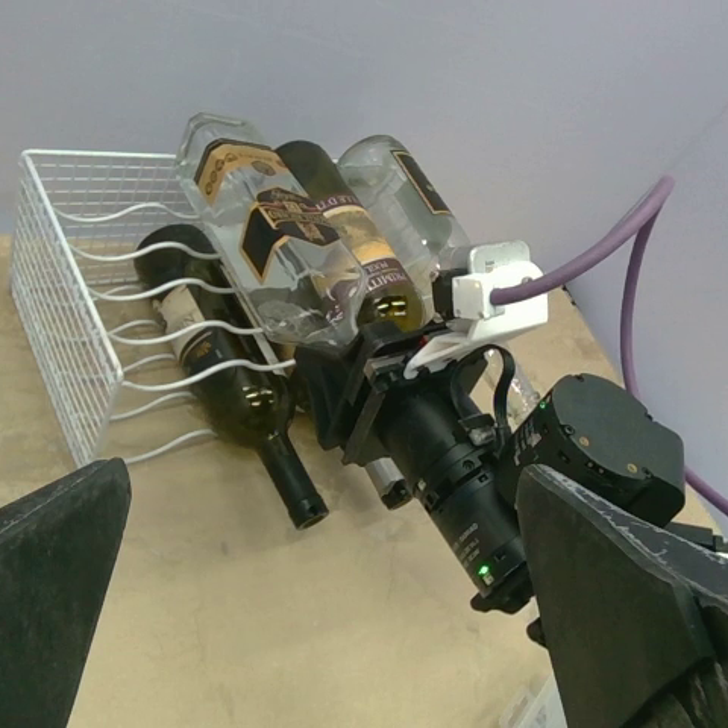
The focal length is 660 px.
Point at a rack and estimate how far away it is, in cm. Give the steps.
Location: (102, 197)
Endpoints: (56, 150), (179, 404)
Size in pixels = √((179 - 56)² + (404 - 150)²) = 282 px
Actual size ≈ 22.2 cm
Depth = focal length · actual size / size in pixels = 660 · 22.2 / 282 = 52.0 cm
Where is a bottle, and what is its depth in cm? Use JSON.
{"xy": [244, 398], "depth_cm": 52.2}
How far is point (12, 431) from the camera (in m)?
0.491
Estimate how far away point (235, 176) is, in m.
0.459
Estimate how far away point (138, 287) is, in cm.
61.1
